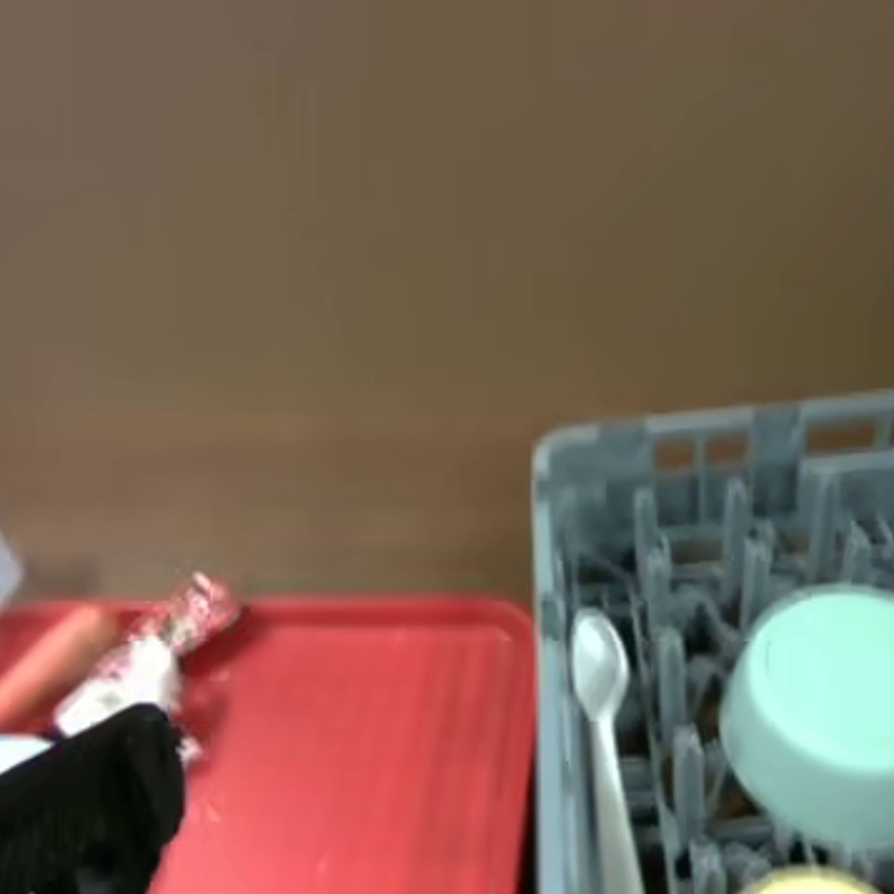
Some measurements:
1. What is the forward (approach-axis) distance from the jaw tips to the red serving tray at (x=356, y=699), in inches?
11.9
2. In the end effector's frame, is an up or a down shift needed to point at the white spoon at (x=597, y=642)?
down
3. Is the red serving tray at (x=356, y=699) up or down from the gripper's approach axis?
down
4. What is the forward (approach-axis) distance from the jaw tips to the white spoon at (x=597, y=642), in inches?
10.6
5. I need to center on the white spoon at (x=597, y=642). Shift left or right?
right
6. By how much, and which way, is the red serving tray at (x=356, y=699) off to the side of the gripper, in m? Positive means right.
-0.124
